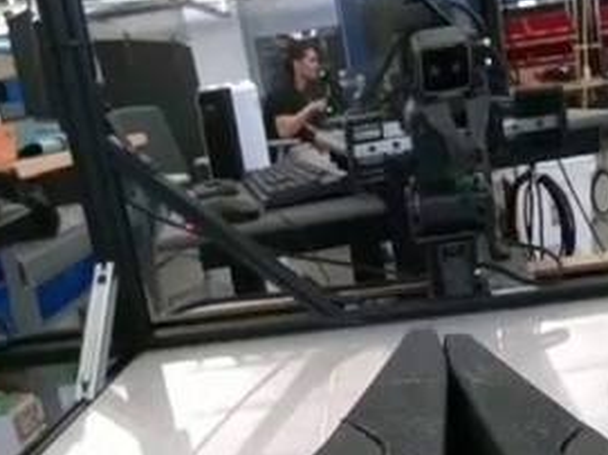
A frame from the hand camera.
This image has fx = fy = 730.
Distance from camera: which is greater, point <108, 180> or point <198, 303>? Point <198, 303>, I'd say.
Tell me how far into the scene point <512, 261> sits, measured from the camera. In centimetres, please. Roughly 89.6 cm from the viewpoint.
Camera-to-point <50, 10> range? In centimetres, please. Around 77.1 cm.
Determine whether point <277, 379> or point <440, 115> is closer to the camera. Point <440, 115> is closest.
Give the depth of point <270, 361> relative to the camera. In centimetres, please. It's roughly 77.8 cm from the lens.
